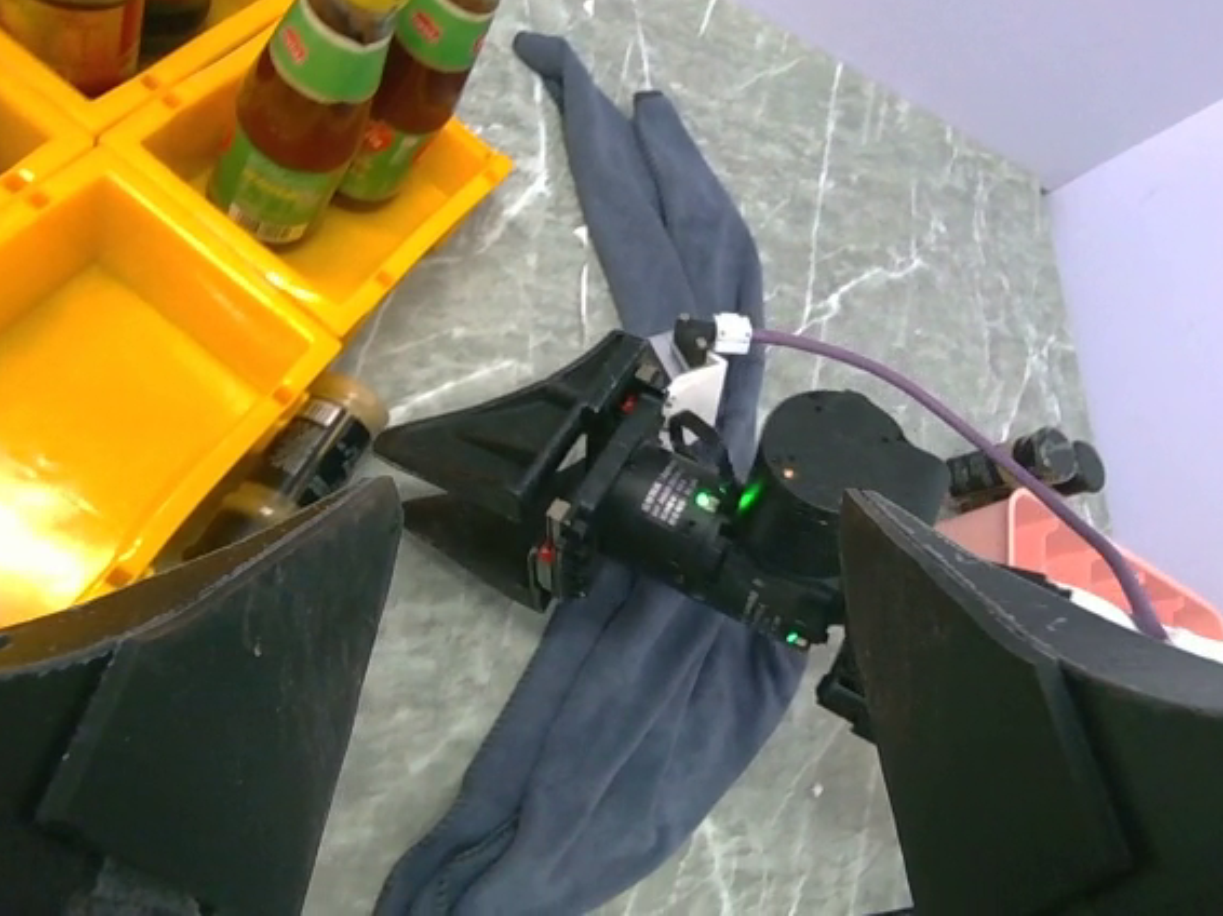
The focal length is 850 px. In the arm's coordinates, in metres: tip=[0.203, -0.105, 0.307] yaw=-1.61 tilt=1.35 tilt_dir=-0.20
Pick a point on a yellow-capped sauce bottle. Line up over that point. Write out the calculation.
Yellow-capped sauce bottle: pixel (305, 93)
Spot straight below the gripper: (249, 658)
Offset right in the picture ≈ -0.045 m (as if seen from straight overhead; perspective puts the point's pixel right of the landing spot)
Offset up in the picture ≈ 0.199 m
Picture right, in the arm's axes = (cos(yaw), sin(yaw)) = (cos(-1.61), sin(-1.61)) = (-0.039, -0.999)
Picture up, in the arm's axes = (-sin(yaw), cos(yaw)) = (0.999, -0.039)
Move = offset right · picture right + offset up · picture up = -0.045 · (-0.039, -0.999) + 0.199 · (0.999, -0.039) = (0.201, 0.037) m
New position = tip + move = (0.203, -0.105) + (0.201, 0.037) = (0.404, -0.068) m
Length of the move = √(0.201² + 0.037²) = 0.204 m
Lined up already (within 0.02 m)? 0.204 ≥ 0.02, so no
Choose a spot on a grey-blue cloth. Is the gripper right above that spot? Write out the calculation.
Grey-blue cloth: pixel (647, 701)
Spot straight below the gripper: (249, 658)
Offset right in the picture ≈ 0.200 m
Offset up in the picture ≈ -0.006 m
Picture right, in the arm's axes = (cos(yaw), sin(yaw)) = (cos(-1.61), sin(-1.61)) = (-0.039, -0.999)
Picture up, in the arm's axes = (-sin(yaw), cos(yaw)) = (0.999, -0.039)
Move = offset right · picture right + offset up · picture up = 0.200 · (-0.039, -0.999) + (-0.006) · (0.999, -0.039) = (-0.014, -0.200) m
New position = tip + move = (0.203, -0.105) + (-0.014, -0.200) = (0.189, -0.305) m
Length of the move = √((-0.014)² + (-0.200)²) = 0.200 m
Lined up (within 0.02 m)? 0.200 ≥ 0.02, so no
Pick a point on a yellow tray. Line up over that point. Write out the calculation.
Yellow tray: pixel (132, 364)
Spot straight below the gripper: (249, 658)
Offset right in the picture ≈ -0.074 m
Offset up in the picture ≈ 0.122 m
Picture right, in the arm's axes = (cos(yaw), sin(yaw)) = (cos(-1.61), sin(-1.61)) = (-0.039, -0.999)
Picture up, in the arm's axes = (-sin(yaw), cos(yaw)) = (0.999, -0.039)
Move = offset right · picture right + offset up · picture up = -0.074 · (-0.039, -0.999) + 0.122 · (0.999, -0.039) = (0.125, 0.069) m
New position = tip + move = (0.203, -0.105) + (0.125, 0.069) = (0.328, -0.036) m
Length of the move = √(0.125² + 0.069²) = 0.143 m
Lined up already (within 0.02 m)? 0.143 ≥ 0.02, so no
